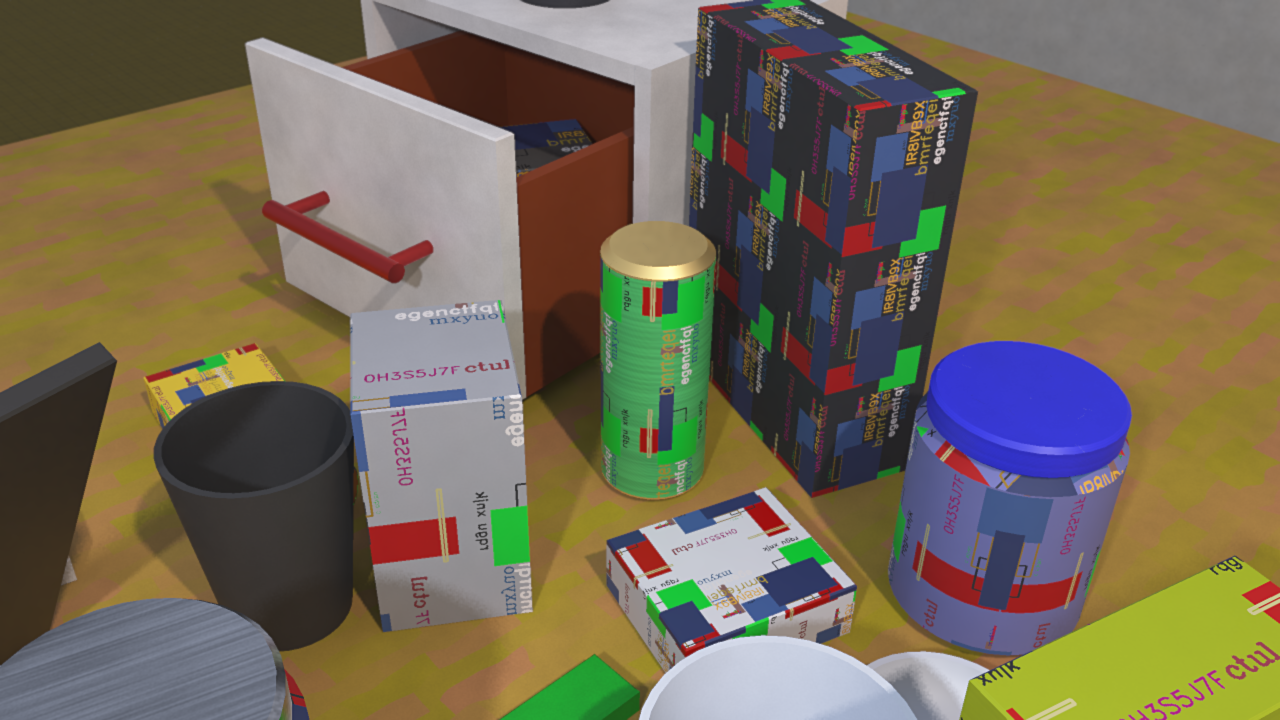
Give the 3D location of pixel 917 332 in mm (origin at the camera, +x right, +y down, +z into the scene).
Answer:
(133, -13, 563)

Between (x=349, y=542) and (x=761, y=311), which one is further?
(x=761, y=311)

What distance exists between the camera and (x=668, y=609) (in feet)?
1.60

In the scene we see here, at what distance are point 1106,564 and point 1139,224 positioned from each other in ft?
1.26

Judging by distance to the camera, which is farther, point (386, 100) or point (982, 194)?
point (982, 194)

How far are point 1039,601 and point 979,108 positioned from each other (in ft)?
2.17

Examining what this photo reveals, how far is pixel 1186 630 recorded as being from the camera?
0.29 meters

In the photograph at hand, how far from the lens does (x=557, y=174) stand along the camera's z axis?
1.959 feet

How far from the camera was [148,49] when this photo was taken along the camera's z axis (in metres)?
3.86

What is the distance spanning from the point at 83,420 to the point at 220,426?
0.14 metres

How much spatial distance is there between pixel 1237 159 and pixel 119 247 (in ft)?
2.83

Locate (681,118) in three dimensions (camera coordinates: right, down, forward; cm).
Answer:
(2.2, -12.9, 63.0)

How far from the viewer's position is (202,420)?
0.50 m

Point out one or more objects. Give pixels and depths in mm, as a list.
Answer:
- box [441,462]: 471 mm
- can [655,357]: 540 mm

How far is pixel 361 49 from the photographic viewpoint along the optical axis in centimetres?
389.1

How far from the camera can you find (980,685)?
0.27m

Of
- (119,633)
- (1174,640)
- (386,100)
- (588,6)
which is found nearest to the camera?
(1174,640)

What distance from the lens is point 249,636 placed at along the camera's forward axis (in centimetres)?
30.9
